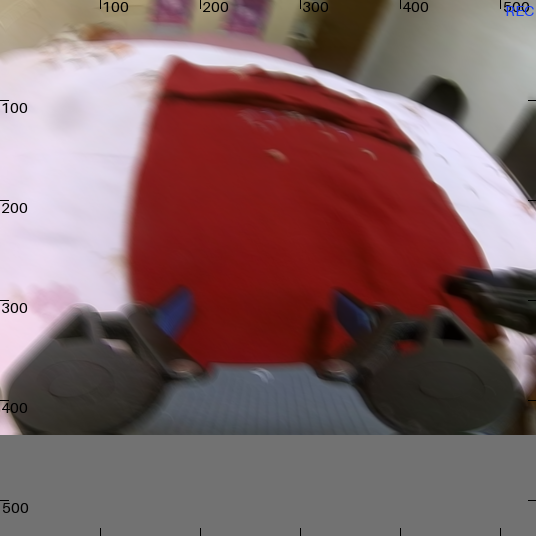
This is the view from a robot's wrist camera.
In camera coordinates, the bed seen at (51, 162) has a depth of 16.1 cm.
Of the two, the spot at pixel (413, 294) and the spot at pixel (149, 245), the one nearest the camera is the spot at pixel (149, 245).
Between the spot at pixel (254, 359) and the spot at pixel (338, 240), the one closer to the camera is the spot at pixel (254, 359).
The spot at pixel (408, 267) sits 20.4 cm from the camera.
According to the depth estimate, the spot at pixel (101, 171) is 17.3 cm from the camera.
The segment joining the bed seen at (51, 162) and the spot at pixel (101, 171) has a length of 5.2 cm.
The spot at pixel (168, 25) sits 192.3 cm from the camera.
